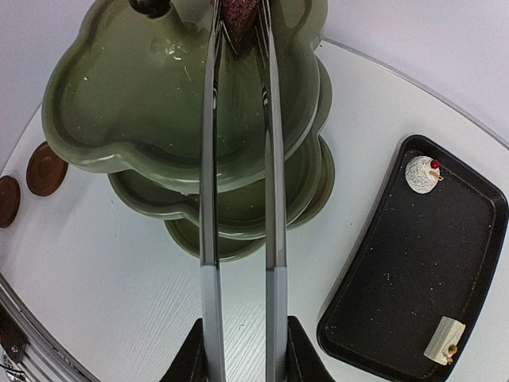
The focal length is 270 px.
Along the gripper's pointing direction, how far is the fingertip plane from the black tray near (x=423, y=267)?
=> about 18.5 cm
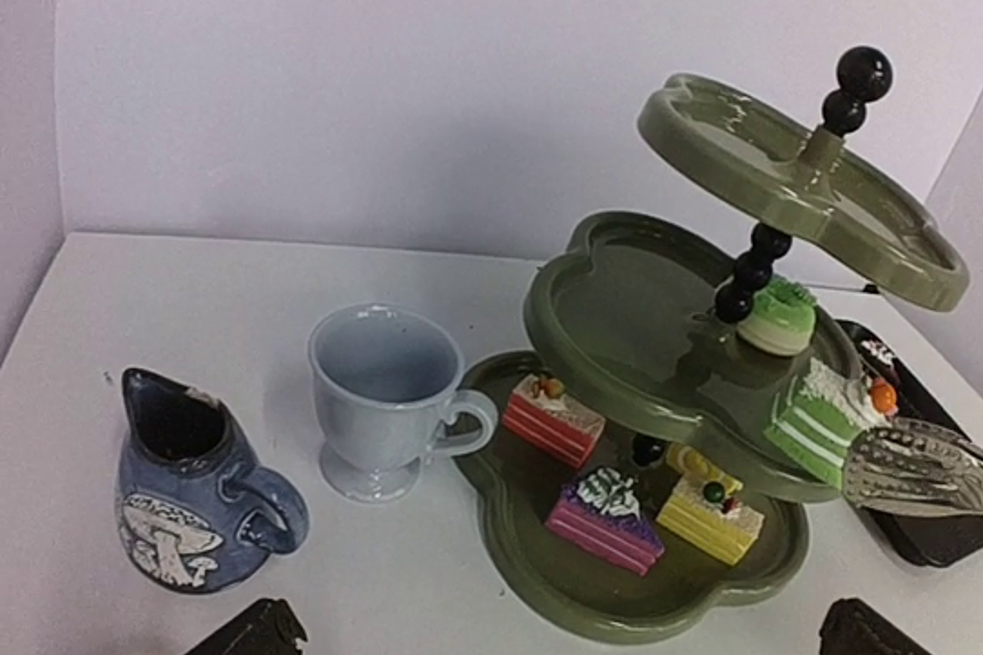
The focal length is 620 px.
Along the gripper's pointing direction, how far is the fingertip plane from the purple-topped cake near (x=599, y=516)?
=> about 21.9 cm
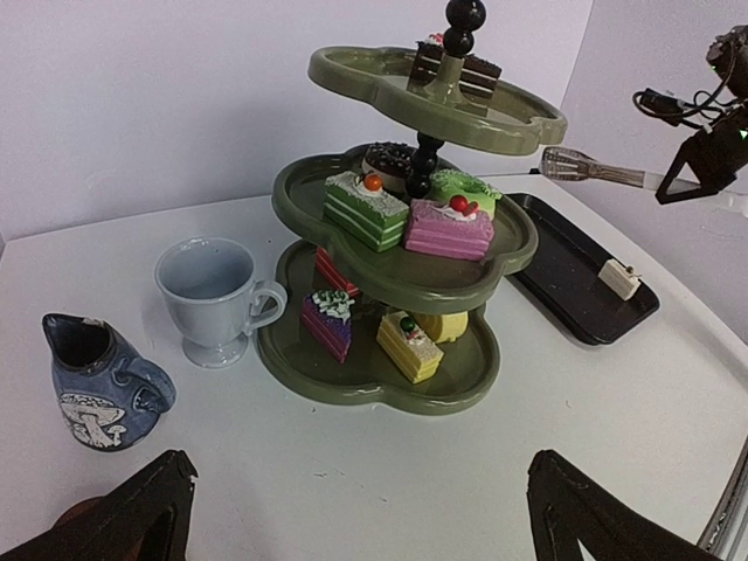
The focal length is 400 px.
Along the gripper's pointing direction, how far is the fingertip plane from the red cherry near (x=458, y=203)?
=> about 22.6 cm
